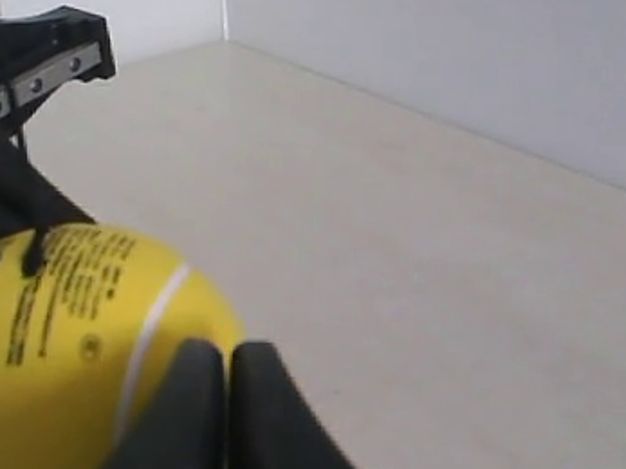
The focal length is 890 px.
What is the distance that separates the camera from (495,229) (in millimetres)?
628

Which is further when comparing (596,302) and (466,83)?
(466,83)

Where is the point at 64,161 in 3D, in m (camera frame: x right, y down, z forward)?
(-0.215, -0.063, 0.751)

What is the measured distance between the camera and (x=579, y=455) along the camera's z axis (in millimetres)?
431

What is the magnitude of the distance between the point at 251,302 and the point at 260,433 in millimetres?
460

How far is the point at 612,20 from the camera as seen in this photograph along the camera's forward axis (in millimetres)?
630

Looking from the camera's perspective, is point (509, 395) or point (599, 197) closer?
point (509, 395)

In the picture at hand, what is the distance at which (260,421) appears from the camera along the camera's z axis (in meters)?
0.095

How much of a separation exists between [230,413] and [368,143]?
2.239 feet

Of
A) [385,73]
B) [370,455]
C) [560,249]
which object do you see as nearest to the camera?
[370,455]

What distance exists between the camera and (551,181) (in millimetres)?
696

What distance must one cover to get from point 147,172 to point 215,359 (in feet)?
2.082

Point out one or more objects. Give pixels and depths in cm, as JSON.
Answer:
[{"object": "ball", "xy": [22, 401], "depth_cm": 11.6}]

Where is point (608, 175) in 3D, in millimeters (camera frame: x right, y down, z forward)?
(217, -44, 681)

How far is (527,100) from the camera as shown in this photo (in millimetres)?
713

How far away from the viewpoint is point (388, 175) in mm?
713

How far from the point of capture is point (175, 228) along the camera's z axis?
2.098ft

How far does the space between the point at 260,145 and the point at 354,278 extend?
23.9 centimetres
